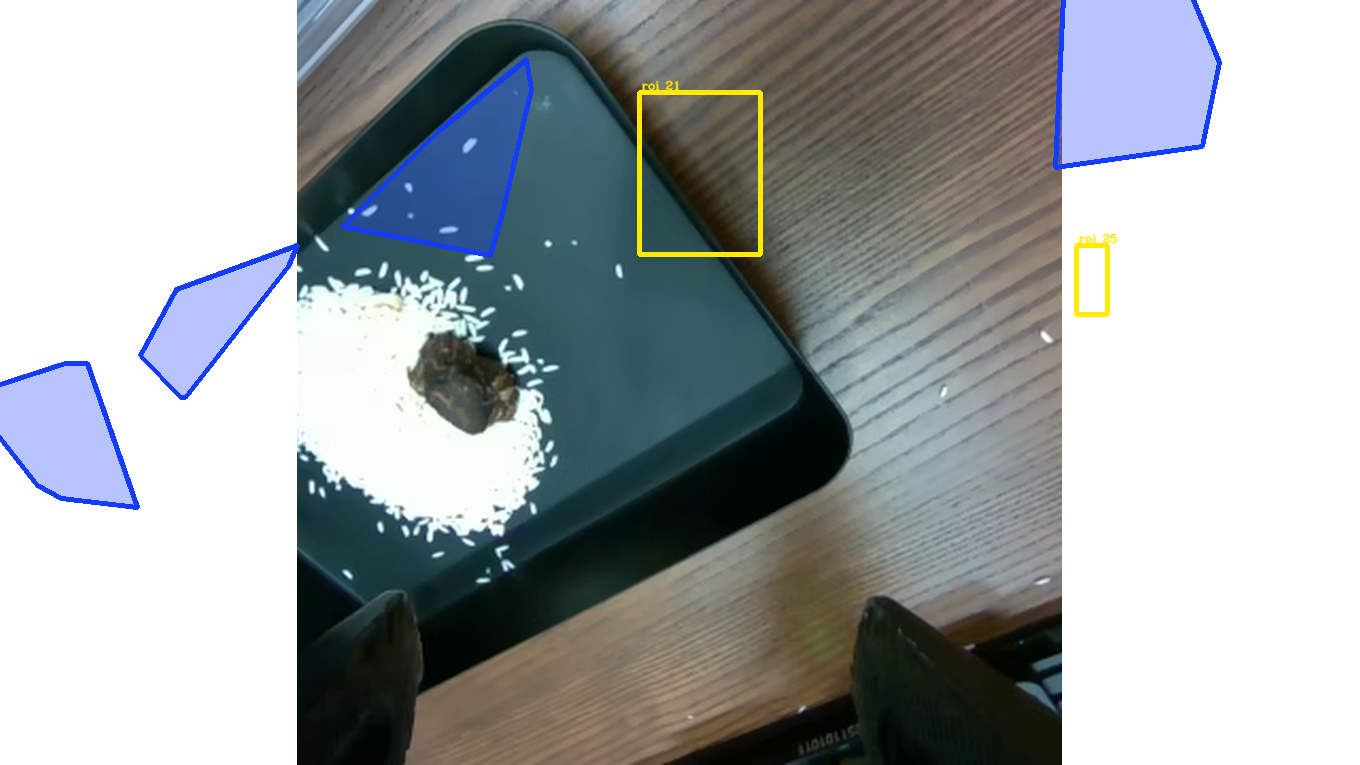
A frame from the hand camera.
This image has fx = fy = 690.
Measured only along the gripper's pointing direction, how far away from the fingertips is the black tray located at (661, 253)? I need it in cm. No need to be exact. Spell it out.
eighteen centimetres
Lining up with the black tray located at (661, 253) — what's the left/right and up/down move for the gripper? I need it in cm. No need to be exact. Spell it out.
right one centimetre and up one centimetre
